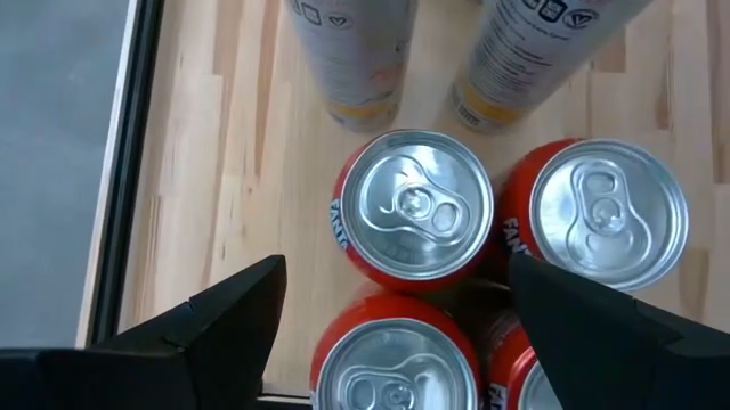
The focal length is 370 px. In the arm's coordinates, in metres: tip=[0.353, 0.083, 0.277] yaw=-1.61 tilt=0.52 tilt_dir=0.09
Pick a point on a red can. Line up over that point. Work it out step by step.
Red can: pixel (394, 349)
Where the gripper would land: (401, 272)
Error right in the image: about -0.003 m
Error up in the image: about -0.026 m
Image right, in the arm's axes = (cos(yaw), sin(yaw)) = (cos(-1.61), sin(-1.61)) = (-0.039, -0.999)
Image up, in the arm's axes = (-sin(yaw), cos(yaw)) = (0.999, -0.039)
Move = error right * image right + error up * image up = -0.003 * (-0.039, -0.999) + (-0.026) * (0.999, -0.039) = (-0.026, 0.004) m
Target = tip + move = (0.353, 0.083) + (-0.026, 0.004) = (0.327, 0.087) m
Length of the move = sqrt((-0.026)^2 + 0.004^2) = 0.026 m
Lined up to begin with (within 0.02 m)? 0.026 >= 0.02, so no
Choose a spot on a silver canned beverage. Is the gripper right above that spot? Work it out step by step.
Silver canned beverage: pixel (591, 208)
Where the gripper would land: (401, 272)
Error right in the image: about 0.067 m
Error up in the image: about 0.021 m
Image right, in the arm's axes = (cos(yaw), sin(yaw)) = (cos(-1.61), sin(-1.61)) = (-0.039, -0.999)
Image up, in the arm's axes = (-sin(yaw), cos(yaw)) = (0.999, -0.039)
Move = error right * image right + error up * image up = 0.067 * (-0.039, -0.999) + 0.021 * (0.999, -0.039) = (0.018, -0.068) m
Target = tip + move = (0.353, 0.083) + (0.018, -0.068) = (0.371, 0.015) m
Length of the move = sqrt(0.018^2 + (-0.068)^2) = 0.070 m
Lined up (within 0.02 m)? 0.070 >= 0.02, so no
